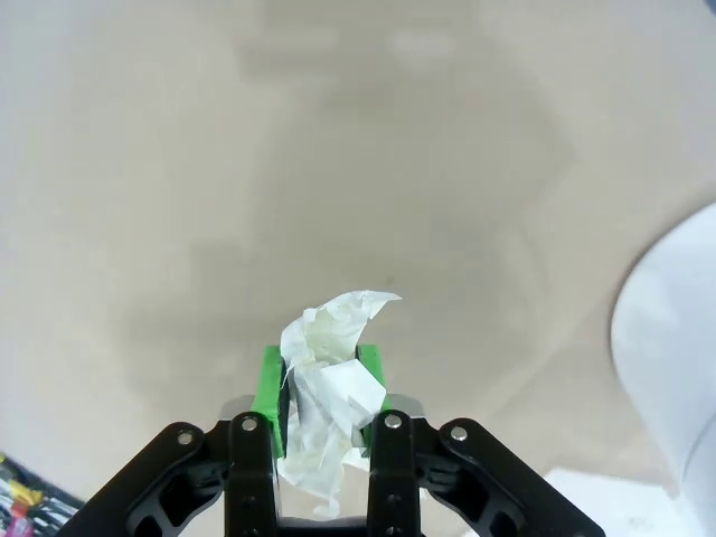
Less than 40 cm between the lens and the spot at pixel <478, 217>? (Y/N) Y
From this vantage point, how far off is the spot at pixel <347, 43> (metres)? It's about 0.130 m away.
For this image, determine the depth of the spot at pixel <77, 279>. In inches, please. It's about 7.1 in away.
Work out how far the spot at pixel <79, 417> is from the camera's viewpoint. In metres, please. Close to 0.241 m.
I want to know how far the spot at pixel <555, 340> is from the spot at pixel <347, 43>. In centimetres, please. 17.5 cm or so.
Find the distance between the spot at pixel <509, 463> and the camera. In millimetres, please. Its depth is about 88 mm.
